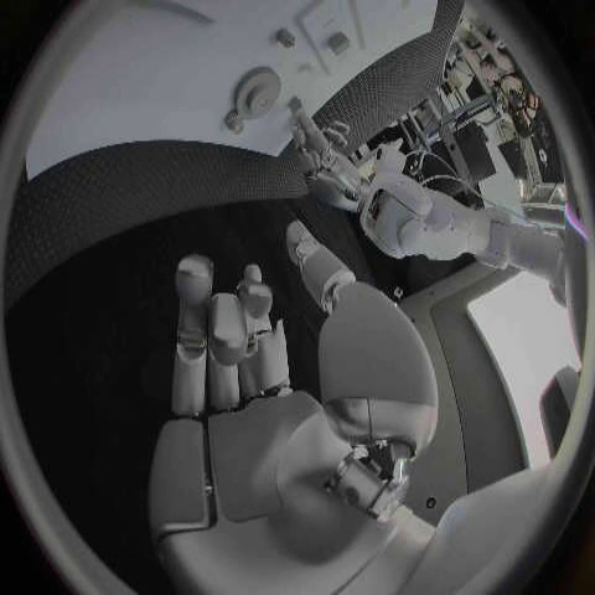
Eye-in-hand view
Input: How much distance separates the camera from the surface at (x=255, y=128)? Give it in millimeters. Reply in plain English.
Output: The surface at (x=255, y=128) lies at roughly 201 mm from the camera.
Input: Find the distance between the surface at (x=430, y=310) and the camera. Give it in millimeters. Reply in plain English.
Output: The surface at (x=430, y=310) has a depth from the camera of 2094 mm.
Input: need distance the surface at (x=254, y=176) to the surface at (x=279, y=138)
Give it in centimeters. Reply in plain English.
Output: The distance of the surface at (x=254, y=176) from the surface at (x=279, y=138) is about 10.0 cm.
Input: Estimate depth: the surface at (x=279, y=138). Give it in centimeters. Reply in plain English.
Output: The distance from the camera to the surface at (x=279, y=138) is 25.7 cm.
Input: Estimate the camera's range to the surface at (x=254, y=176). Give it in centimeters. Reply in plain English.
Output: The surface at (x=254, y=176) sits 33.4 cm from the camera.
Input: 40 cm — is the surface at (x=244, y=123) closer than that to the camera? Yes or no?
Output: Yes.
